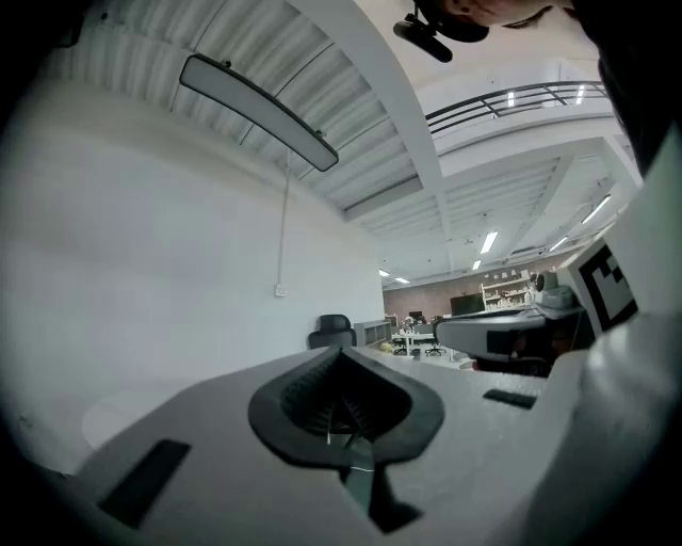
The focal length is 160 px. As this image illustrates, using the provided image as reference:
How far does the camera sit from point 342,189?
193.7 centimetres

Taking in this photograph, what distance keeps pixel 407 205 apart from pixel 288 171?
1772 mm

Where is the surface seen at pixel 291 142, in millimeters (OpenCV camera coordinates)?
(-331, -841, 876)

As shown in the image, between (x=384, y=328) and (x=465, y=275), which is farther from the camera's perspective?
(x=465, y=275)

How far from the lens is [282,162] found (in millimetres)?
1407

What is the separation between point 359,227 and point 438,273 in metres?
3.438

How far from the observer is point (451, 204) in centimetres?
215.4

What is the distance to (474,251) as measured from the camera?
12.618 ft

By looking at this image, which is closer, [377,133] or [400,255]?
[377,133]

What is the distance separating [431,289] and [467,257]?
5.018ft

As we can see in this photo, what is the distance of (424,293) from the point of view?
4941 mm

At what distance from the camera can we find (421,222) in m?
2.770

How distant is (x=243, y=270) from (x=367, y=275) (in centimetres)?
188.4

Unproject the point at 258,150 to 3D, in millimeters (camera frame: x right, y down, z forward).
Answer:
(-785, -1118, 1214)

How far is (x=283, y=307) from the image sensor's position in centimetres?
117.6

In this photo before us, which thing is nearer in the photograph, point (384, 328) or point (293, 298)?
point (293, 298)

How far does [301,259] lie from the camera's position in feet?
4.737
